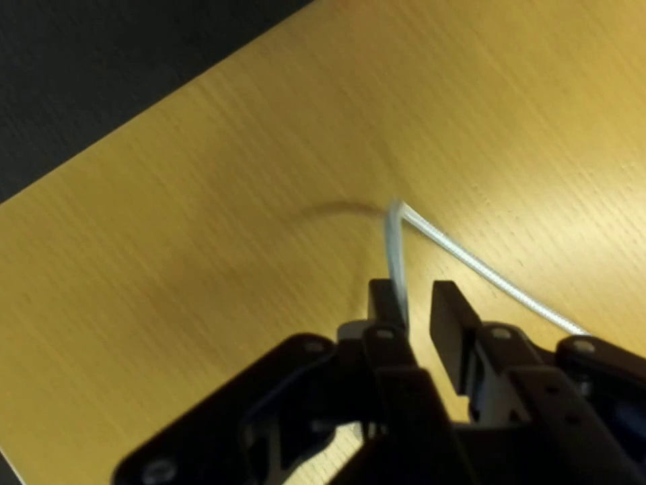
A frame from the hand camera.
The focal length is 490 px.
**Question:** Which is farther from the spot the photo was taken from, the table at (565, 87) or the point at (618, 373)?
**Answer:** table at (565, 87)

